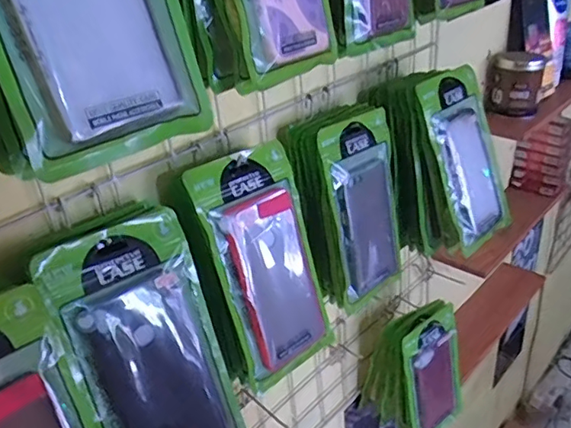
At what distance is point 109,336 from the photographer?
0.38m

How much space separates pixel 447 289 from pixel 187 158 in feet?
1.93

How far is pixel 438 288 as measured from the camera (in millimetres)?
918

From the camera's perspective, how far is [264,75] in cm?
39.7

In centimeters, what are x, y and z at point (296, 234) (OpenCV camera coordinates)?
(1.1, 2.0, 51.4)

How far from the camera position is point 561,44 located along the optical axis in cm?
95.5

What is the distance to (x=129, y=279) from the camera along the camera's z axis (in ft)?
1.29

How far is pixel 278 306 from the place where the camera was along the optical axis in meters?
0.50

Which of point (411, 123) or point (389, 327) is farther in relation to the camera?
point (389, 327)

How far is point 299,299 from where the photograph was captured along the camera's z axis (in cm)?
51.4

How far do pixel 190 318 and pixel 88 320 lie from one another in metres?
0.08

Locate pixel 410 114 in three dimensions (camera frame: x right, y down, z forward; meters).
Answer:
(0.140, -0.111, 0.605)

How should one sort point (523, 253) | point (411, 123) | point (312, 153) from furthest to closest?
point (523, 253)
point (411, 123)
point (312, 153)

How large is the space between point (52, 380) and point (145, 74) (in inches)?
8.17

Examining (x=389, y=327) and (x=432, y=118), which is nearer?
(x=432, y=118)

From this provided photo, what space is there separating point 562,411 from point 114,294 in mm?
1832

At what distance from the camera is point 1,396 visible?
1.095 ft

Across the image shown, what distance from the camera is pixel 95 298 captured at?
0.38m

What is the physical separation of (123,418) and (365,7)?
0.40m

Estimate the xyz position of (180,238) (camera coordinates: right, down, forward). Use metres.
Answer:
(-0.082, 0.019, 0.423)

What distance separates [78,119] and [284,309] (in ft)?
0.92

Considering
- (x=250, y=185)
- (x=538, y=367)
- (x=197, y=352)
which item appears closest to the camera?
(x=197, y=352)

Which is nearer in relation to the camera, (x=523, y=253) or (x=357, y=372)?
(x=357, y=372)
